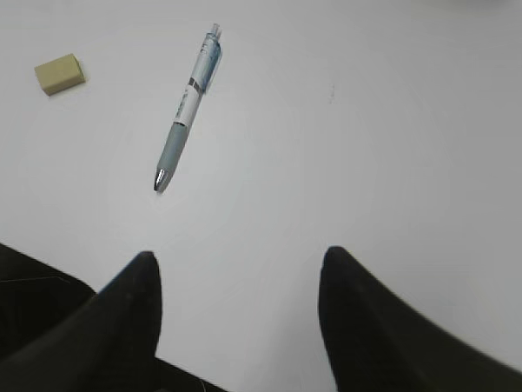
Hit the eraser from its left side, as seen in the image: would it move toward the picture's middle? Yes.
Does the eraser appear somewhere other than left of the photo's centre? No.
